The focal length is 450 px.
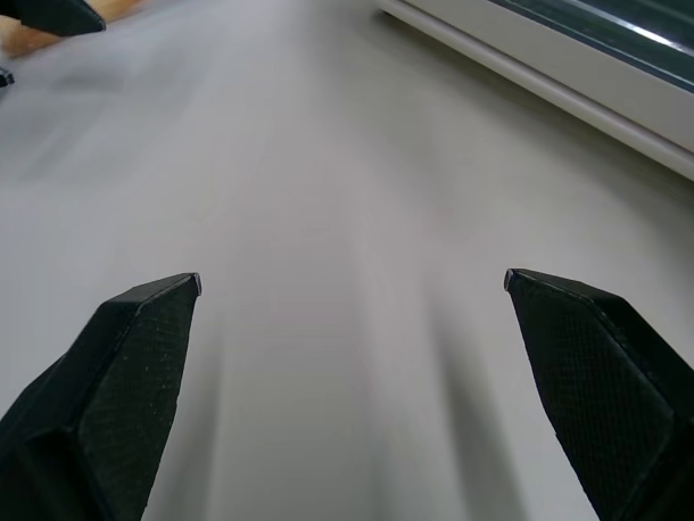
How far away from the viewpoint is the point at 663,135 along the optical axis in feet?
0.50

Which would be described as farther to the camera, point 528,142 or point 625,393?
point 528,142

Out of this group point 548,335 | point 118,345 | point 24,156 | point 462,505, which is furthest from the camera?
point 24,156

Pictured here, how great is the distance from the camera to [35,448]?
0.176ft

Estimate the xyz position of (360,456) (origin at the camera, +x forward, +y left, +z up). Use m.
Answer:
(0.124, -0.004, -0.054)

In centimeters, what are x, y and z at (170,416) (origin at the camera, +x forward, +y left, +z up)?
(8.3, 3.3, -2.9)

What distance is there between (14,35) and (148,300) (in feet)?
1.09

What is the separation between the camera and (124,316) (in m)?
0.07

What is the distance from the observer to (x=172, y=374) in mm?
85

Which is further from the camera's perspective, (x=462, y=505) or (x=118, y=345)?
(x=462, y=505)

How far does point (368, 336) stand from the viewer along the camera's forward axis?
14.7 cm

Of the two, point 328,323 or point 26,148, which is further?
point 26,148

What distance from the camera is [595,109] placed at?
0.17 metres

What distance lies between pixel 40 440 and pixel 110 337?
0.02 m

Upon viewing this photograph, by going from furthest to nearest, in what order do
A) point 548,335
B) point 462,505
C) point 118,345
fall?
point 462,505 > point 548,335 > point 118,345

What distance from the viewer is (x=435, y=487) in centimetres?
11.7

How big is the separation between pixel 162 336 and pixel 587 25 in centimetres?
20.2

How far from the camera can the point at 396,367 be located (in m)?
0.14

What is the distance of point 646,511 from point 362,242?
0.12m

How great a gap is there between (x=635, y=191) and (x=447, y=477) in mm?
124

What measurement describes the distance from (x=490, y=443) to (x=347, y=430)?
0.129 feet

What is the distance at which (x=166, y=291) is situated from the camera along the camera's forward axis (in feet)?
0.27

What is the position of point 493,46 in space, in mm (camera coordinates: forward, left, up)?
(194, -63, 92)
